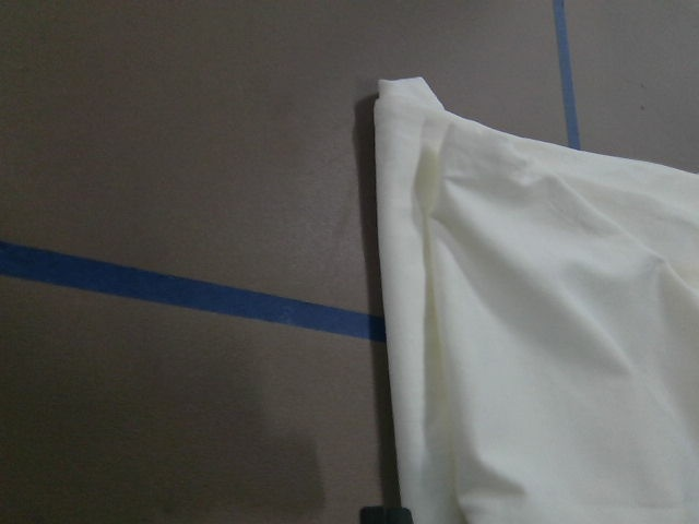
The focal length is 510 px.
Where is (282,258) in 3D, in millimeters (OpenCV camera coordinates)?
(-25, -3, 189)

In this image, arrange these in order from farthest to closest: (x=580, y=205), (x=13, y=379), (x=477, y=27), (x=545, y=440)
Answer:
(x=477, y=27) > (x=580, y=205) > (x=545, y=440) > (x=13, y=379)

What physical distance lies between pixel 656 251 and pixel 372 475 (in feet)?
0.707

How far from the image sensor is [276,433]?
0.558ft

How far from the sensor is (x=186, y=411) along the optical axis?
15.9 centimetres

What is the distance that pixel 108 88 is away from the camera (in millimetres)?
174

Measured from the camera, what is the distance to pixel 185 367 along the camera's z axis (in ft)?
0.533

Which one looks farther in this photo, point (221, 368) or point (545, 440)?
point (545, 440)

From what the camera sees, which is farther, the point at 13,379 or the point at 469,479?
the point at 469,479

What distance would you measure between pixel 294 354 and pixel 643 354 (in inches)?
7.38

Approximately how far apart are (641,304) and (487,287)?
10.5 centimetres

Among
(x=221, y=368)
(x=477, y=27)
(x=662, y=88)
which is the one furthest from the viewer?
(x=662, y=88)

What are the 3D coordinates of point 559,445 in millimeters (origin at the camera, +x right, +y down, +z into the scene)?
(89, 77, 216)

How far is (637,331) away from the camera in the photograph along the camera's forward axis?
0.262m

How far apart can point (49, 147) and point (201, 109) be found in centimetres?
5.3

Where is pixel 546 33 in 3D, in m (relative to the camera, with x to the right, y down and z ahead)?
(0.122, -0.144, 0.315)

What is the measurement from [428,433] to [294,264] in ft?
0.267

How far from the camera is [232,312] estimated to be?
0.174m

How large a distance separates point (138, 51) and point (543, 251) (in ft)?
0.627

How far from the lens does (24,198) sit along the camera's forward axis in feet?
0.504

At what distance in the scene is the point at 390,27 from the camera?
25.1 centimetres

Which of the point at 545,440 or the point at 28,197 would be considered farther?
the point at 545,440

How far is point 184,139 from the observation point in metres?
0.183
